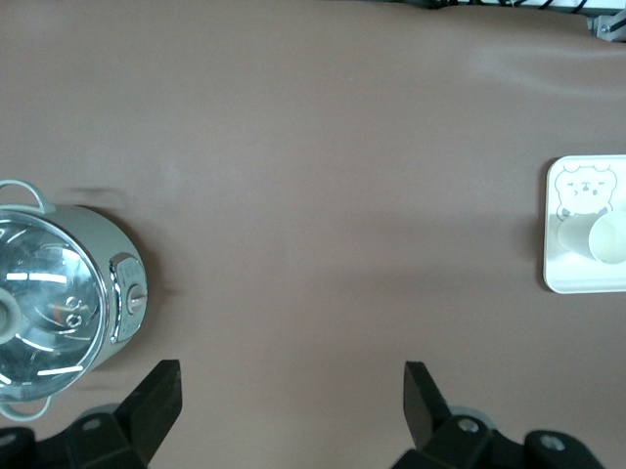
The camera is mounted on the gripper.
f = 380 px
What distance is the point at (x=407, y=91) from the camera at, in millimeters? 583mm
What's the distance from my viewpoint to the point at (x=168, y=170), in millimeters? 583mm
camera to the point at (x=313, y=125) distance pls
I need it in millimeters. 583mm
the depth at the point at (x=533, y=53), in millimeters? 584mm
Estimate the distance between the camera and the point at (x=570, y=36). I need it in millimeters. 583mm
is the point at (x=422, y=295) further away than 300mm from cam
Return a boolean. True
